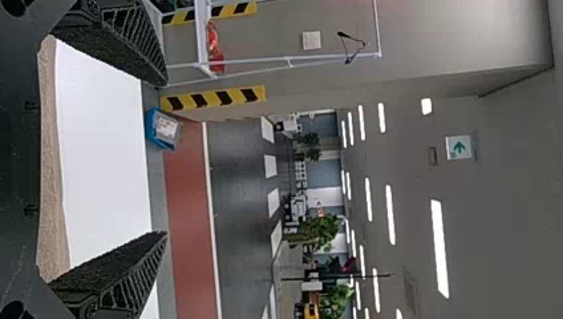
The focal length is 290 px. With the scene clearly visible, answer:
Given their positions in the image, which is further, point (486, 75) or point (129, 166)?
point (486, 75)

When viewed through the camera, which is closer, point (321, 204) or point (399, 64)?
point (399, 64)

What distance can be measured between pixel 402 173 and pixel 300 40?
3881 millimetres

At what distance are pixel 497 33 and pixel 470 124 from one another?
3.870ft

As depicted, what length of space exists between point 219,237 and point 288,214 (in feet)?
20.689

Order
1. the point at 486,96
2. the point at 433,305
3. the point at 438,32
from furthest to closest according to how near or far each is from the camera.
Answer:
the point at 433,305 > the point at 486,96 > the point at 438,32

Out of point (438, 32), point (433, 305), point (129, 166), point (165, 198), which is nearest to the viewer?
point (129, 166)

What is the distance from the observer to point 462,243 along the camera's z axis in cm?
320.3

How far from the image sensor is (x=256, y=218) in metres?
5.342

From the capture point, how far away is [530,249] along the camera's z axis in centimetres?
218.3

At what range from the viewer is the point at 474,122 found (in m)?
2.766

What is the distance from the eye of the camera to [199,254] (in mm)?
2810

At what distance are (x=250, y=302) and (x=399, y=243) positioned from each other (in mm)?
3199

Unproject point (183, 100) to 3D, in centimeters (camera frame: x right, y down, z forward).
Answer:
(-72.3, -42.8, 212.4)

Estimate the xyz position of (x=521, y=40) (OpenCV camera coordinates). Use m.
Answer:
(1.554, -0.764, 1.848)

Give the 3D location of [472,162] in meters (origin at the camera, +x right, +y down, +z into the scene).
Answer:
(1.922, 0.046, 2.881)

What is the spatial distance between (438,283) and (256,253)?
2.851 m

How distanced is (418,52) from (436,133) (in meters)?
2.060

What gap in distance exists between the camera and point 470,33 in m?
1.885

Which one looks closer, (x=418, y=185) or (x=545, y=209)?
(x=545, y=209)

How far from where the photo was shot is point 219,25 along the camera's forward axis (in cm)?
209.1

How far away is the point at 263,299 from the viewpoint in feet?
17.274

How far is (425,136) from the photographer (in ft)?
13.159
